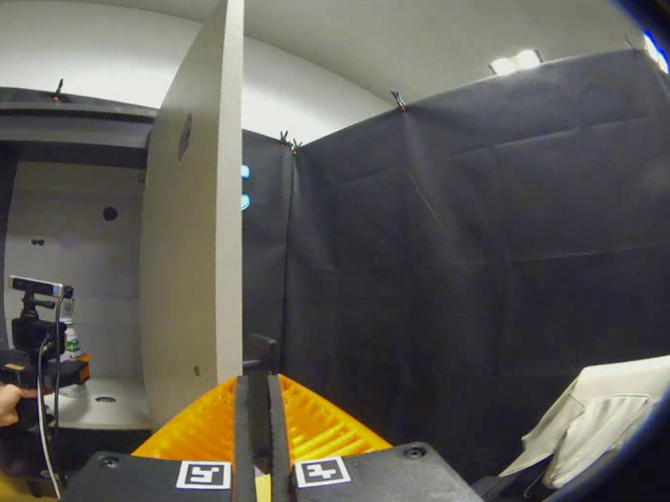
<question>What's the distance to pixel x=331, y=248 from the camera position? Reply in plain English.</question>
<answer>Pixel x=331, y=248 has a depth from the camera of 113.7 cm.</answer>
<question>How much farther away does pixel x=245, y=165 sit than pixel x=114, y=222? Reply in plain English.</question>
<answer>The depth of pixel x=245, y=165 exceeds that of pixel x=114, y=222 by 56.9 cm.</answer>
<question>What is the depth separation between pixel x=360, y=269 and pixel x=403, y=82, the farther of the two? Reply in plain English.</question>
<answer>Behind pixel x=360, y=269, at a greater camera distance, sits pixel x=403, y=82, by 108.9 cm.</answer>
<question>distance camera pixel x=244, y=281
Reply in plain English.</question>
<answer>The estimated depth of pixel x=244, y=281 from the camera is 106.7 cm.</answer>
